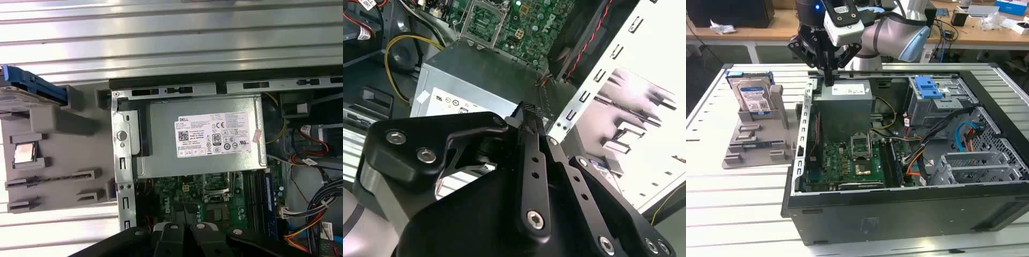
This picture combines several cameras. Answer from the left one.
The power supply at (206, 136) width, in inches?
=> 3.1 inches
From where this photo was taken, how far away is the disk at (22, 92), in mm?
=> 242 millimetres
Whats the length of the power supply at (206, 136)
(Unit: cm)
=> 12.2 centimetres
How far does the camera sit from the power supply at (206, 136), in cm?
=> 22.0 centimetres
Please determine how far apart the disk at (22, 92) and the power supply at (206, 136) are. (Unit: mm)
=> 215 millimetres
